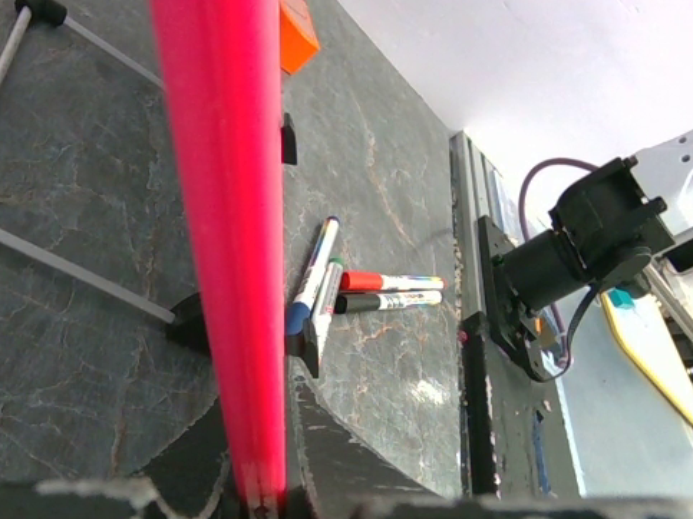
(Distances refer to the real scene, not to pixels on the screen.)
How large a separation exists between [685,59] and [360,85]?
42.9 centimetres

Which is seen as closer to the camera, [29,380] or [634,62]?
[29,380]

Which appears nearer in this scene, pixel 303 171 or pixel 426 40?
pixel 303 171

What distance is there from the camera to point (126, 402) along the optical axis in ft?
0.714

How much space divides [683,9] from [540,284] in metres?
0.414

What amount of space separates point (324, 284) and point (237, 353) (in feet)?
0.956

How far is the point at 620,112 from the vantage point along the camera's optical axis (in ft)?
2.772

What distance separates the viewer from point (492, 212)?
0.750m

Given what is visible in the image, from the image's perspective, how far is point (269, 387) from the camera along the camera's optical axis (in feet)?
0.220

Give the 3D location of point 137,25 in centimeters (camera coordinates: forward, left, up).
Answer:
(36.2, 12.4, 13.8)

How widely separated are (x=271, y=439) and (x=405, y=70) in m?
0.794

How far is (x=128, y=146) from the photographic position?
0.974 ft

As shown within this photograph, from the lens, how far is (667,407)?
0.906 metres

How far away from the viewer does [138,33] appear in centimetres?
35.9

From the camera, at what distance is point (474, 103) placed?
33.18 inches

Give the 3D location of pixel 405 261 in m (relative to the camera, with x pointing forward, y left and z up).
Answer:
(0.484, -0.043, -0.002)

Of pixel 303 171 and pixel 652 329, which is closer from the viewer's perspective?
pixel 303 171

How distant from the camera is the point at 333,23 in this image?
674 mm

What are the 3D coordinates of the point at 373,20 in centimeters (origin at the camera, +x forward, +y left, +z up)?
(78.3, -3.0, 29.1)

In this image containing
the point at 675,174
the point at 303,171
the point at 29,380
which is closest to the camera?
the point at 29,380

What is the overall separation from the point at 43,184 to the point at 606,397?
63.6 centimetres

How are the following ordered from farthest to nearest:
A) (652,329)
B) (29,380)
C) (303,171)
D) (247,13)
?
(652,329)
(303,171)
(29,380)
(247,13)

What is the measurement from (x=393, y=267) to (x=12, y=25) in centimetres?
28.8
